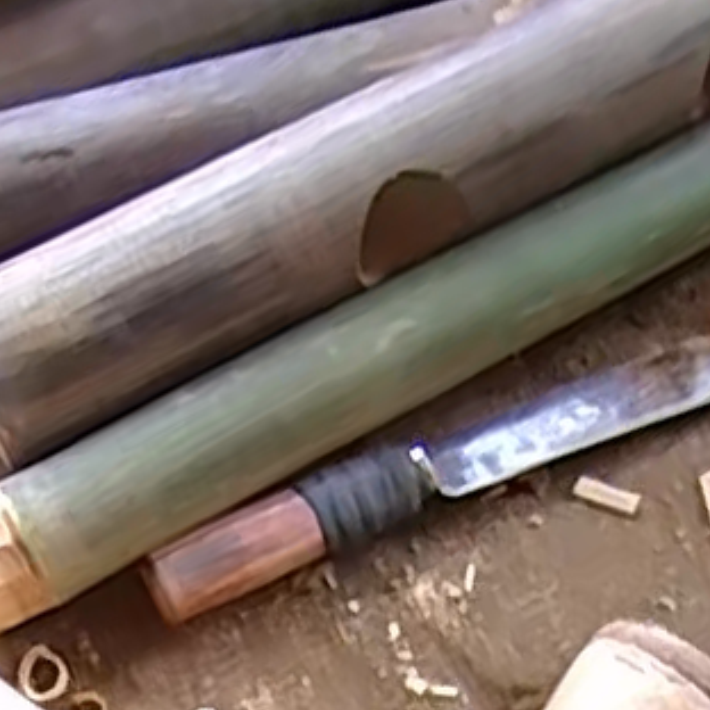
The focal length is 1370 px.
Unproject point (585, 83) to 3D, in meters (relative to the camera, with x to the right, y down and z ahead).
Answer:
(0.109, -0.128, 0.661)

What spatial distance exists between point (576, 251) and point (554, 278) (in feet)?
0.058

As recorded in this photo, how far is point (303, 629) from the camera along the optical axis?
0.614 meters

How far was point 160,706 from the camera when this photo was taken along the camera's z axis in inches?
23.27

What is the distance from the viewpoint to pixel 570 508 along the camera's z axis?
0.661 metres

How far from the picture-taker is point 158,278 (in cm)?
60.7

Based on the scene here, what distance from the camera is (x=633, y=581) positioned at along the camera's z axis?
0.638m

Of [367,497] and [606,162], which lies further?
[606,162]

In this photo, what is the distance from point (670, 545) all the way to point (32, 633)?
29.9cm

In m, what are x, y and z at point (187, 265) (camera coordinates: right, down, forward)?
(-0.074, -0.039, 0.611)

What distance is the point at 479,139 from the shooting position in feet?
2.126

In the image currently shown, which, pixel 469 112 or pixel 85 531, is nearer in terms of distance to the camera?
pixel 85 531

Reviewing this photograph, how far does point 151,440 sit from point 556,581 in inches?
7.84

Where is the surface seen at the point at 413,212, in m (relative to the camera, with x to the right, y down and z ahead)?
(0.027, -0.066, 0.653)

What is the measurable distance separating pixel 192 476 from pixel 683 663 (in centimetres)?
22.3

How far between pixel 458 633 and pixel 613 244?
0.207 metres

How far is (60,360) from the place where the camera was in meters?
0.591

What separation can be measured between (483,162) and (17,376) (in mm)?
236

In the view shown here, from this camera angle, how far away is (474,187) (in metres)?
0.657

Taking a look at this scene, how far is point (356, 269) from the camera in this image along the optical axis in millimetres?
647
